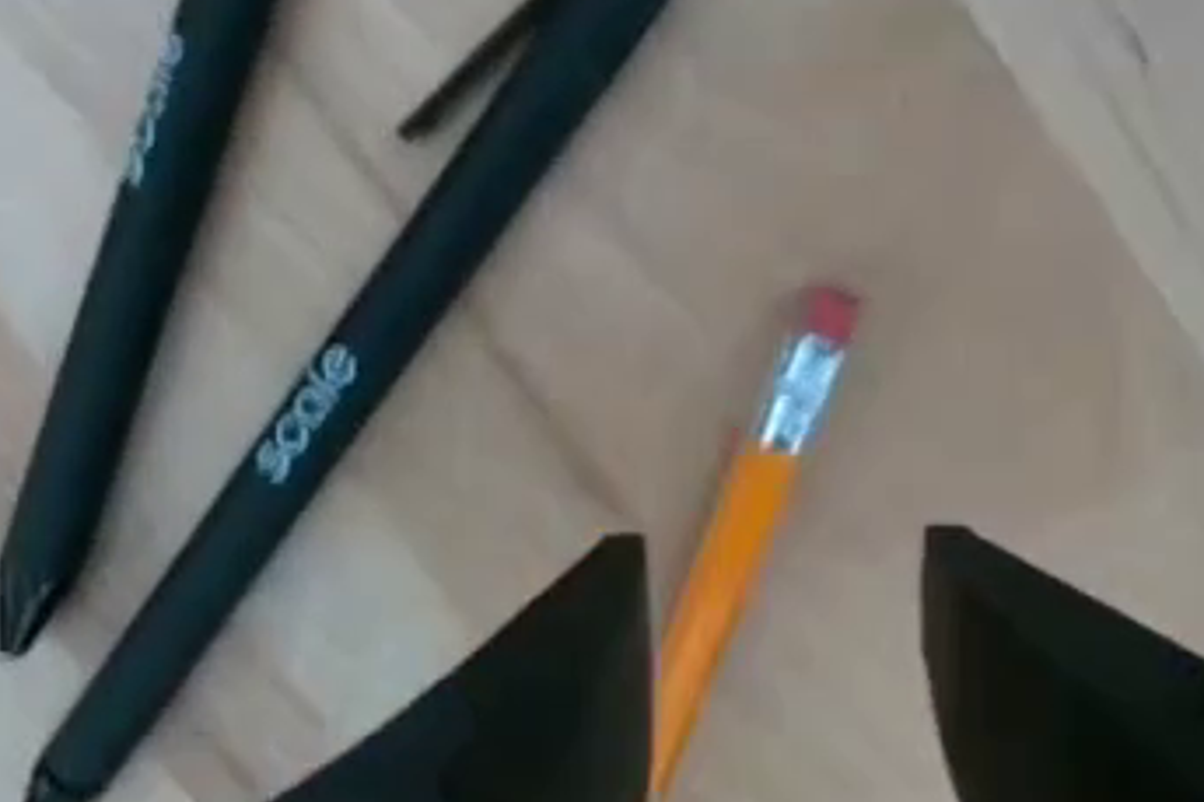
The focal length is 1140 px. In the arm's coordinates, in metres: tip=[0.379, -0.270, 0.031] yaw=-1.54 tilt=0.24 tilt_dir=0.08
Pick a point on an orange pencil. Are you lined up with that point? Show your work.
Orange pencil: pixel (754, 506)
Where the gripper would land: (763, 521)
Gap right in the picture ≈ -0.002 m
Gap up in the picture ≈ 0.002 m
Picture right, in the arm's axes = (cos(yaw), sin(yaw)) = (cos(-1.54), sin(-1.54)) = (0.031, -1.000)
Picture up, in the arm's axes = (-sin(yaw), cos(yaw)) = (1.000, 0.031)
Move = gap right × picture right + gap up × picture up = -0.002 × (0.031, -1.000) + 0.002 × (1.000, 0.031) = (0.002, 0.002) m
Goal = tip + move = (0.379, -0.270) + (0.002, 0.002) = (0.381, -0.268) m
Distance to move = √(0.002² + 0.002²) = 0.003 m
Lined up (within 0.02 m)? 0.003 < 0.02, so yes
